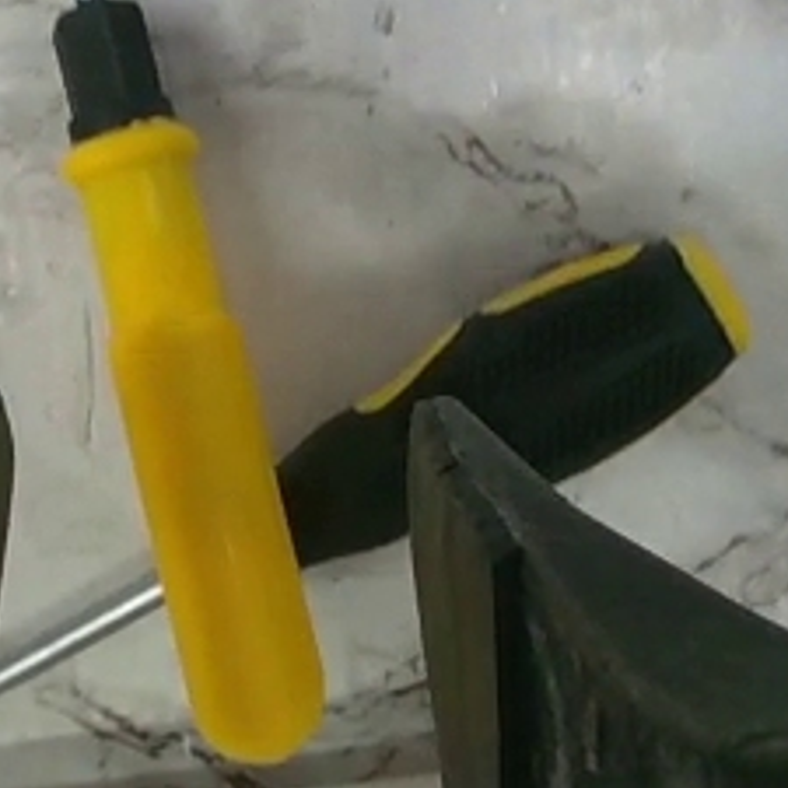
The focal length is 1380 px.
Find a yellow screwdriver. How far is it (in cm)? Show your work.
Pixel: (187, 383)
Opposite edges: (93, 233), (202, 208)
Span in pixels = √((202 − 93)² + (233 − 208)²) = 112 px
Real span ≈ 1.5 cm
Depth = focal length × real span / span in pixels = 1380 × 1.5 / 112 = 18.5 cm
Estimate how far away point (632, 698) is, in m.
0.070
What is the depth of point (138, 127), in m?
0.177
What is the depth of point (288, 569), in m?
0.174
